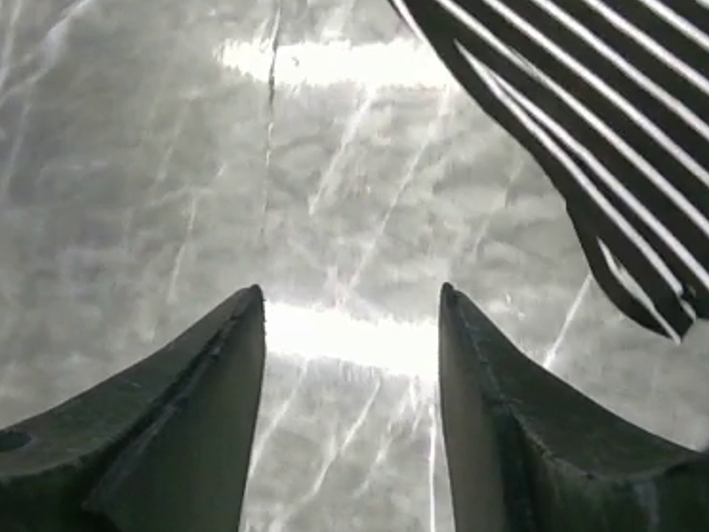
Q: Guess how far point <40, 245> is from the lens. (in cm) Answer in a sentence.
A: The camera is separated from point <40, 245> by 35.4 centimeters.
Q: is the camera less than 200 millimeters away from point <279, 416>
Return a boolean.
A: false
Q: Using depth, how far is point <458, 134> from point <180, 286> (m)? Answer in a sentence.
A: The 3D distance between point <458, 134> and point <180, 286> comes to 0.138 meters.
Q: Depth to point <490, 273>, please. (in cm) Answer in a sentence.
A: Along the camera's viewing axis, point <490, 273> is 27.4 centimeters out.
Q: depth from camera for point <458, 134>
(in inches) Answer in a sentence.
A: Relative to the camera, point <458, 134> sits at a depth of 10.7 inches.
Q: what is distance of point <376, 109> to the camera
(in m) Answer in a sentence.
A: In this image, the depth of point <376, 109> is roughly 0.283 meters.
